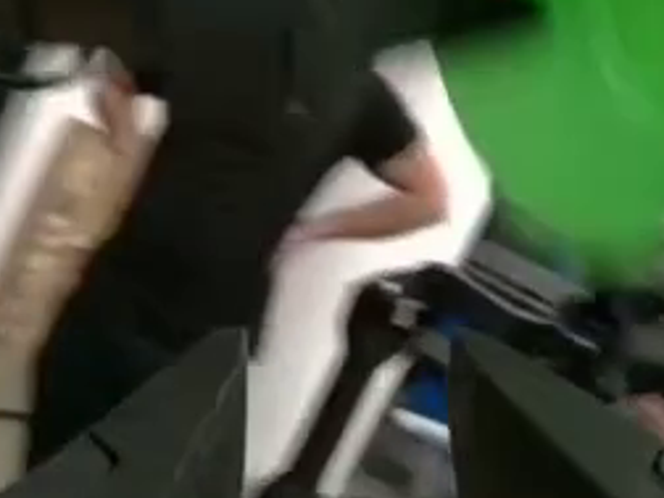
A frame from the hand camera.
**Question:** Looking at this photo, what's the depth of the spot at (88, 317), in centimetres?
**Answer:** It's about 157.2 cm away.

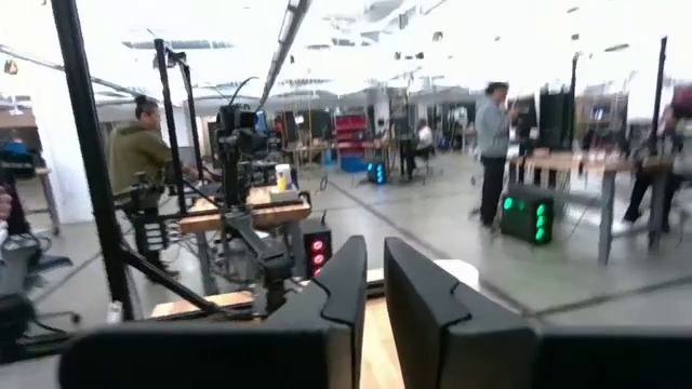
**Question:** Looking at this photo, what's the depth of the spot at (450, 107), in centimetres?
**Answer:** It's about 593.5 cm away.

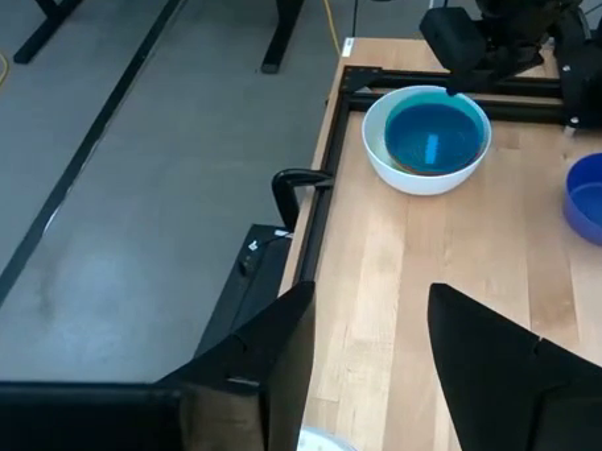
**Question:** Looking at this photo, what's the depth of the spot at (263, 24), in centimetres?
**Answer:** It's about 221.1 cm away.

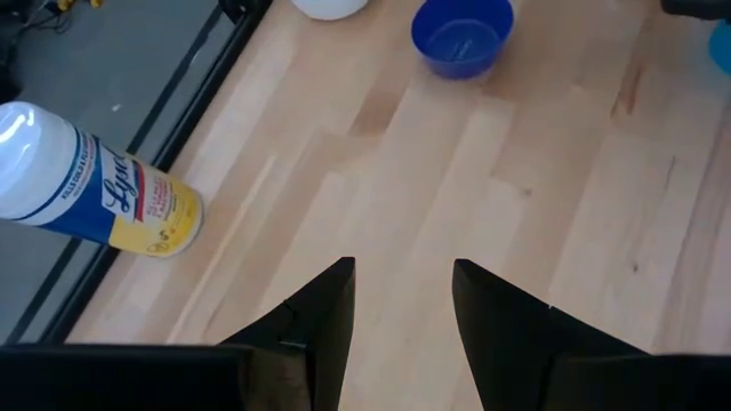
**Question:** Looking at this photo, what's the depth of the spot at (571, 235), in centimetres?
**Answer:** It's about 37.3 cm away.

